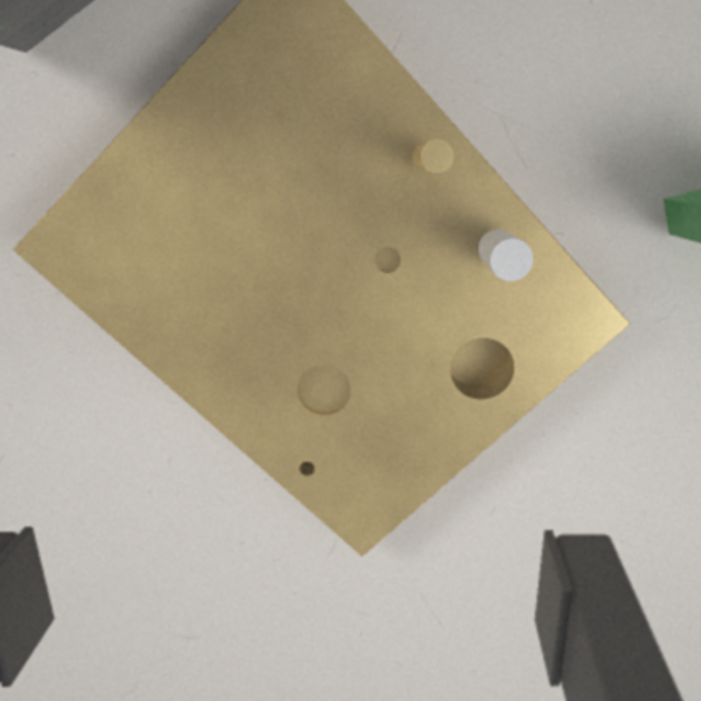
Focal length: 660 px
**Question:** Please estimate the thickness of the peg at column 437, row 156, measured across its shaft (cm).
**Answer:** 0.8

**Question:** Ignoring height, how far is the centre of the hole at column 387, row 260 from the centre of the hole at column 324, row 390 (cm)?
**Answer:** 5.5

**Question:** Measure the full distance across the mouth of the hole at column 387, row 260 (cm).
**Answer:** 0.9

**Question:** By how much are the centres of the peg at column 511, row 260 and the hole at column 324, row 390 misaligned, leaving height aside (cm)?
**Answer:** 8.4

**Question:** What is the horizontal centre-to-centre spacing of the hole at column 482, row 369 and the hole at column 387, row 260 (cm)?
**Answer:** 5.5

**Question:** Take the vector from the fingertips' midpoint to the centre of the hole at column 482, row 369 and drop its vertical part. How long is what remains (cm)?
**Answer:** 5.4

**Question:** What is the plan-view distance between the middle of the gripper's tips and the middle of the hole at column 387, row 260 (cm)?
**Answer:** 4.7

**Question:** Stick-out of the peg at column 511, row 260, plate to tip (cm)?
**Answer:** 2.8

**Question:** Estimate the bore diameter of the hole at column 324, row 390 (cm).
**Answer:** 2.0

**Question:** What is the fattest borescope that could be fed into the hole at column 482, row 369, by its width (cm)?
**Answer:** 2.5

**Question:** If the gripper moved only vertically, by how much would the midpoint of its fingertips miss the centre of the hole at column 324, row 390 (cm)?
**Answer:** 0.9

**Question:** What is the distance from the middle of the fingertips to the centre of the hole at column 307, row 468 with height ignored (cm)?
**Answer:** 4.1

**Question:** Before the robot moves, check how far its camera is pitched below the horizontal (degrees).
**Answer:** 73

